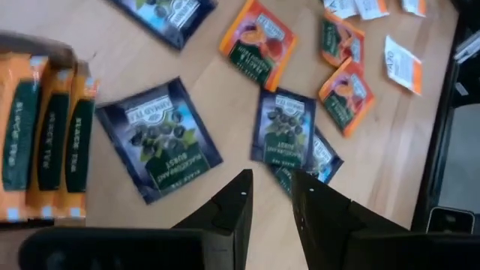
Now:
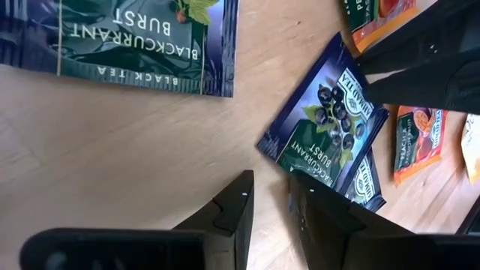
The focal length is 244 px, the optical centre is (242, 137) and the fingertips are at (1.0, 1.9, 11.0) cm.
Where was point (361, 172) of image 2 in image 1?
[316, 146]
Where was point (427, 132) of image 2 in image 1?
[352, 93]
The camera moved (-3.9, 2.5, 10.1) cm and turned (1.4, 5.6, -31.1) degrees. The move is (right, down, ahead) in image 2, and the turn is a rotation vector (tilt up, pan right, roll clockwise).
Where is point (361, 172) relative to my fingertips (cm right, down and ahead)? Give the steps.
Same point in image 1: (316, 146)
Lens distortion: small
Without the rotation = (316, 146) rotated by (-1.4, -5.6, 31.1) degrees = (276, 181)
Disparity in x = 276 - 361 = -85 px
Pixels from centre = 276 - 242 = 34 px
Depth = (focal length · move right - pixels from centre · move ahead) / disparity = (244 · (-3.9) - 34 · 10.1) / (-85) = (-951.6 - 343.4) / (-85) = -1295 / (-85) = 15.2 cm
Right of the camera = (x - centre x) · depth / focal length = (361 - 242) · 15.2 / 244 = 7.4 cm
Down from the camera = (y - centre y) · depth / focal length = (172 - 137) · 15.2 / 244 = 2.2 cm
Offset = (right, down, depth) - fingertips = (7.4, 2.2, 15.2) - (1.0, 1.9, 11.0) = (6.4, 0.3, 4.2) cm
If I closed now, would that point be between the fingertips? no
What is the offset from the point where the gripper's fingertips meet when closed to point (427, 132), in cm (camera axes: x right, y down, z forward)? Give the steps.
Same point in image 1: (352, 93)
Lens distortion: small
Without the rotation = (352, 93) rotated by (-1.4, -5.6, 31.1) degrees = (330, 155)
Disparity in x = 330 - 427 = -97 px
Pixels from centre = 330 - 242 = 88 px
Depth = (focal length · move right - pixels from centre · move ahead) / disparity = (244 · (-3.9) - 88 · 10.1) / (-97) = (-951.6 - 888.8) / (-97) = -1840.4 / (-97) = 19.0 cm
Right of the camera ≈ 14.7 cm
Down from the camera ≈ -0.4 cm
Offset = (right, down, depth) - fingertips = (14.7, -0.4, 19.0) - (1.0, 1.9, 11.0) = (13.7, -2.3, 8.0) cm
If I closed now, would that point be between the fingertips? no
